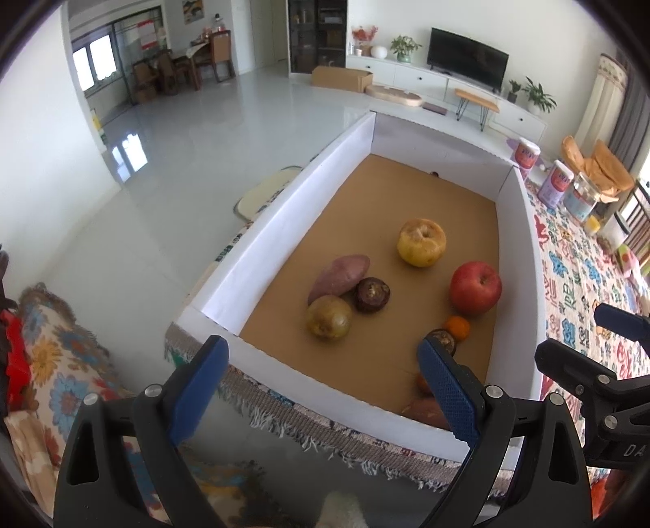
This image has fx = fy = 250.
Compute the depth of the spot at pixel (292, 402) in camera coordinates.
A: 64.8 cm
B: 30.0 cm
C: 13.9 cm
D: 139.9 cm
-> C
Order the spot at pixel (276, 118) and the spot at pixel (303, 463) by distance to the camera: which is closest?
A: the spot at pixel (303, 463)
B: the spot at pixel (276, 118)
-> A
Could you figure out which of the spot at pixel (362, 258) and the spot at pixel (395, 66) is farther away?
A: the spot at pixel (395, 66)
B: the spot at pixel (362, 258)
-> A
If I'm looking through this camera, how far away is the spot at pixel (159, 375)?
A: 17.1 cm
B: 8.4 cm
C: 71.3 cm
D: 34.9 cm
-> C
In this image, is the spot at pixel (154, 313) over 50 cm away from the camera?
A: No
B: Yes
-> B
